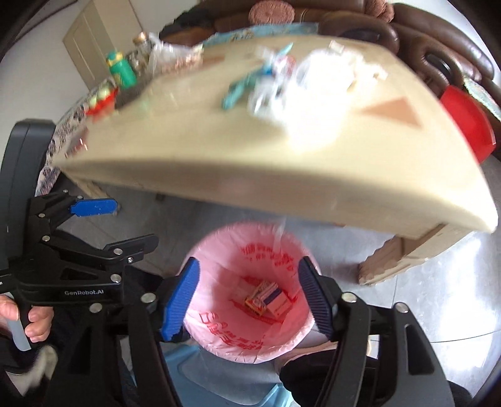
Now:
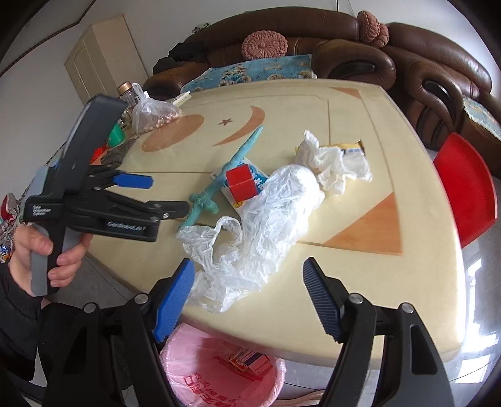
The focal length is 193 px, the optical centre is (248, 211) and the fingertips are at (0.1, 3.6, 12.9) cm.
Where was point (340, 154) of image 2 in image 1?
[360, 57]
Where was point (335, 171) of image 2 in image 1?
[357, 68]
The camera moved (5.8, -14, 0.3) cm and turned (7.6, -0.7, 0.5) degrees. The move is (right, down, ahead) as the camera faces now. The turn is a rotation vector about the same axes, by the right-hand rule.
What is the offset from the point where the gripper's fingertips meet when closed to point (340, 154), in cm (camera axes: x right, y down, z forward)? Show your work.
In image 1: (360, 57)
Lens distortion: too large to triangulate
Estimated depth: about 20.6 cm
Right of the camera: about 11.2 cm
Down from the camera: about -6.9 cm
Offset = (right, down, depth) - fingertips = (11.2, -6.9, 20.6) - (0.1, 3.6, 12.9) = (11.1, -10.5, 7.7) cm
Between the fingers? no
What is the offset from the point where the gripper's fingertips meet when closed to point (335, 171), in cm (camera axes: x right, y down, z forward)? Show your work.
In image 1: (357, 68)
Lens distortion: too large to triangulate
Estimated depth: about 21.4 cm
Right of the camera: about 10.6 cm
Down from the camera: about -4.9 cm
Offset = (right, down, depth) - fingertips = (10.6, -4.9, 21.4) - (0.1, 3.6, 12.9) = (10.5, -8.5, 8.5) cm
Between the fingers? no
